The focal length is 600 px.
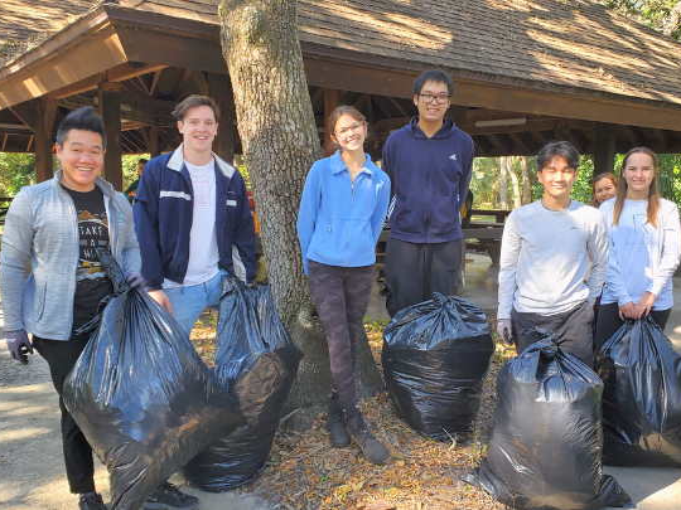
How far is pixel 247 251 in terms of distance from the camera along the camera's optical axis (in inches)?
113

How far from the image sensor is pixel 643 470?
118 inches

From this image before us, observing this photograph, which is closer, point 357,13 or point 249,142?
point 249,142

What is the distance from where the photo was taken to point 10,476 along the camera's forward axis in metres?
2.86

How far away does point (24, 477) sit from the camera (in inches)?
112

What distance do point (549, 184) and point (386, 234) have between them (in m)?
5.25

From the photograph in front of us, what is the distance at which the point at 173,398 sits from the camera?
2182mm

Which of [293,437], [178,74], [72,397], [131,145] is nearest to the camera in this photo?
[72,397]

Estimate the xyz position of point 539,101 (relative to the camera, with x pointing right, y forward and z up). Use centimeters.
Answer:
(221, 667, 171)

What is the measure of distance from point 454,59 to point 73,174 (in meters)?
4.75

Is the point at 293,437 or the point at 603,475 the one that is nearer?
the point at 603,475

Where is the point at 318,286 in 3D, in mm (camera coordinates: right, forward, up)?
(-103, 2789, -147)

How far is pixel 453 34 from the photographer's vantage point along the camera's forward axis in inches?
276

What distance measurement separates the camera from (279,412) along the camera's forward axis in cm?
274

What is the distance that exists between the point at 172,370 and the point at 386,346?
120 cm

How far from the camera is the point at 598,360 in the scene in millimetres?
3041

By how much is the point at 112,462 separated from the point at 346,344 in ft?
3.76

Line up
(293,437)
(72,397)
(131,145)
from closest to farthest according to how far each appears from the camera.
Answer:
(72,397) < (293,437) < (131,145)

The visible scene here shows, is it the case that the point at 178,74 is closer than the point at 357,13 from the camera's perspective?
No

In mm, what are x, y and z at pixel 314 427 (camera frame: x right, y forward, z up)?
(-138, 3197, -924)

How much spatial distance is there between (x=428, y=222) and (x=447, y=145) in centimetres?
43

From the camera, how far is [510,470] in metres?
2.55

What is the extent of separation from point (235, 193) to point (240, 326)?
0.63 m
